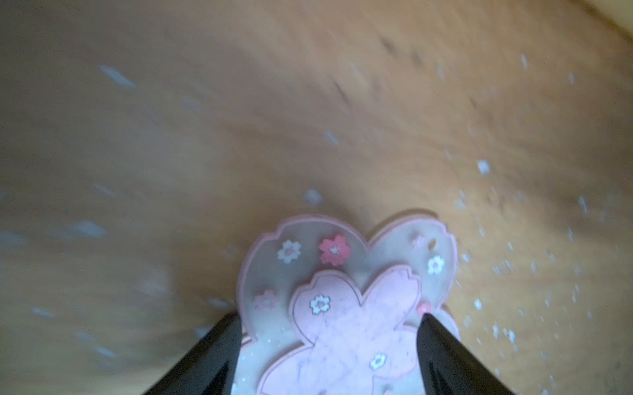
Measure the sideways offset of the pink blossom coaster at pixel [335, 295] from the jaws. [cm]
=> 0.8 centimetres to the right
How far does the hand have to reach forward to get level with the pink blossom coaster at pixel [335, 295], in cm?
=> 1.6 centimetres
